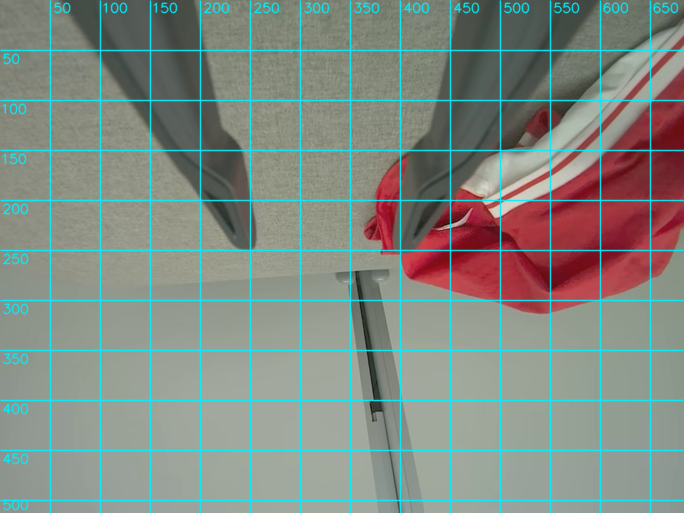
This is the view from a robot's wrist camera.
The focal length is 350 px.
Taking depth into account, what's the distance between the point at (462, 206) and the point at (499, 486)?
51.3 centimetres
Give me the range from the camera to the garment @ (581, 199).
20.3 centimetres
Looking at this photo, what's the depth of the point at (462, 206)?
26.9 centimetres
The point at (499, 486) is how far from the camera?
54.9 centimetres
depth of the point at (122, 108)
19.0 centimetres
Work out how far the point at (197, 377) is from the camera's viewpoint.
58.1 centimetres
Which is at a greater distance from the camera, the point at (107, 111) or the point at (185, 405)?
the point at (185, 405)
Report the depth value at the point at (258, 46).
17.1 centimetres
